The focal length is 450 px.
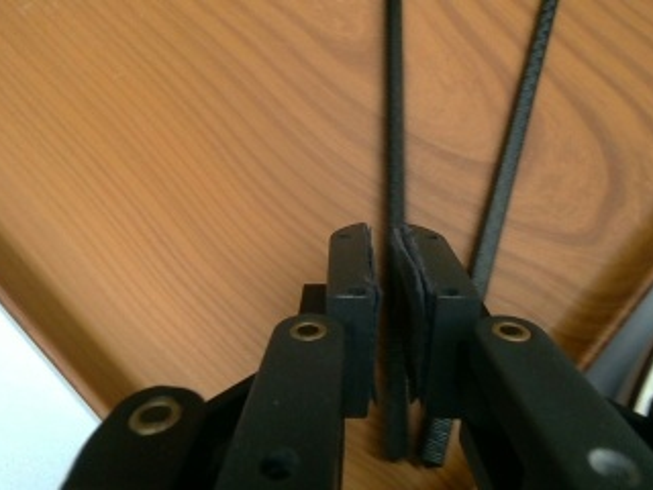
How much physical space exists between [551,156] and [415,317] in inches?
3.11

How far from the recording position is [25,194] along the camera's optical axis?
0.124 meters

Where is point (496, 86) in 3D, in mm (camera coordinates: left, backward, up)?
(-52, -133, 48)

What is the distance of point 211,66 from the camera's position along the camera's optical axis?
13.4cm

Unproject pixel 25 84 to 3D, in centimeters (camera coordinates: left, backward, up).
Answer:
(8.8, -13.2, 4.7)

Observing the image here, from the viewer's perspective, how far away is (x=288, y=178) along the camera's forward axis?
0.415ft

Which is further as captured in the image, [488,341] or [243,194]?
[243,194]

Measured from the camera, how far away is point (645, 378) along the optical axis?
90 mm

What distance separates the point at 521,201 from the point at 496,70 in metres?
0.042

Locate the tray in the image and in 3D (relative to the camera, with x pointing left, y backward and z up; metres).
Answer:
(166, 154), at (0.045, -0.128, 0.026)

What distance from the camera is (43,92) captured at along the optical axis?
131 millimetres

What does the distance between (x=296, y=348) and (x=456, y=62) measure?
108 mm

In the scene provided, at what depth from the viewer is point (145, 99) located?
13.1 cm

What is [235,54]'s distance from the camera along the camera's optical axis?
135 mm

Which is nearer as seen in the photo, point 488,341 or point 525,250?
point 488,341

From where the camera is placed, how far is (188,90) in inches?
5.20

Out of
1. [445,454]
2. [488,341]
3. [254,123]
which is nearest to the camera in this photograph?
[488,341]

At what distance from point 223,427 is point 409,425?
0.205 ft
